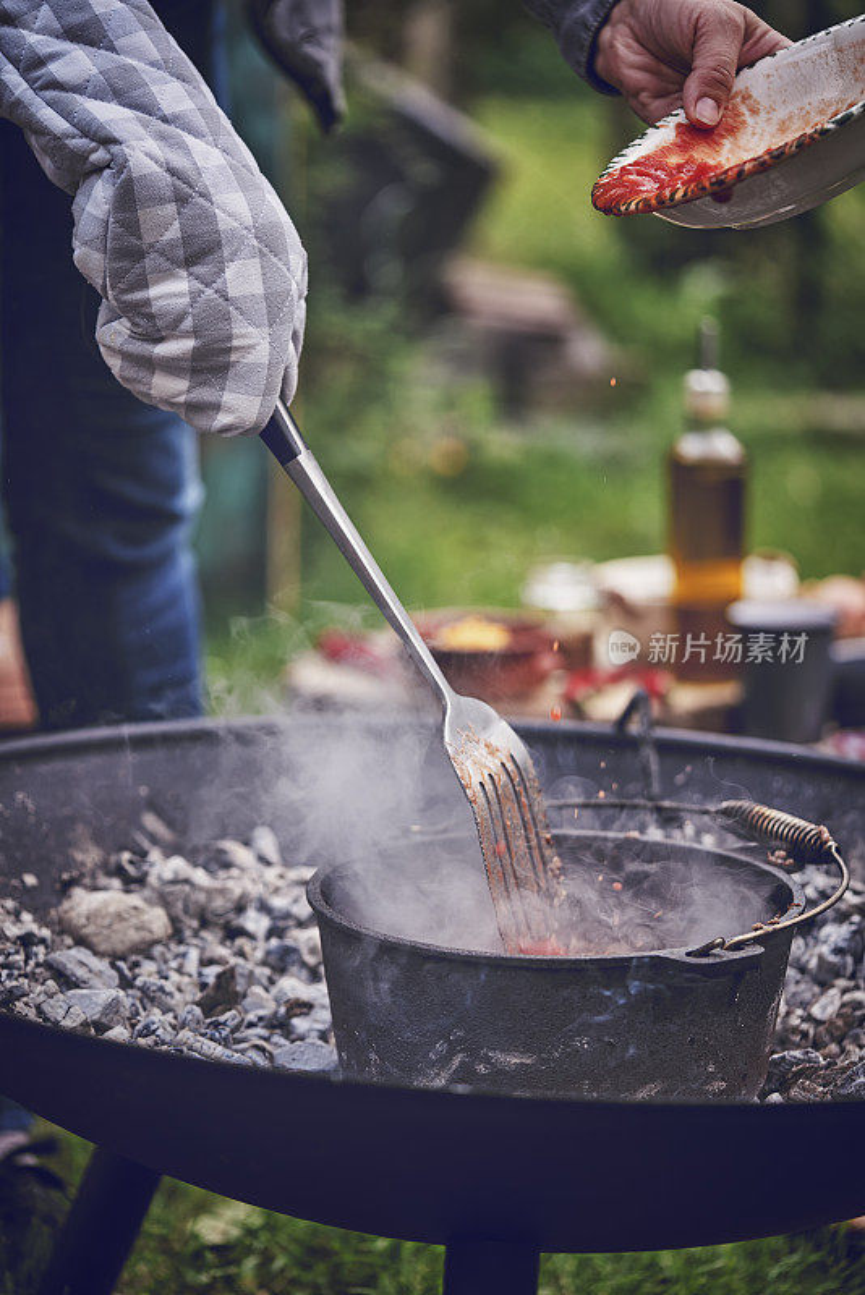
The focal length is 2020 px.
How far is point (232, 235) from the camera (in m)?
1.00
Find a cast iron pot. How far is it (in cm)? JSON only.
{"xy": [562, 996], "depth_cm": 96.9}
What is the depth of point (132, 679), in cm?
143.3
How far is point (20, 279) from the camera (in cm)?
133.9
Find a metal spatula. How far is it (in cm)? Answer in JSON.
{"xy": [465, 729], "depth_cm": 109.1}
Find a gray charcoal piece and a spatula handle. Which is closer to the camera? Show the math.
Gray charcoal piece: at (112, 921), depth ~ 119.2 cm
Spatula handle: at (347, 538), depth ~ 107.1 cm
Comparison: 107.1 < 119.2
Closer: spatula handle
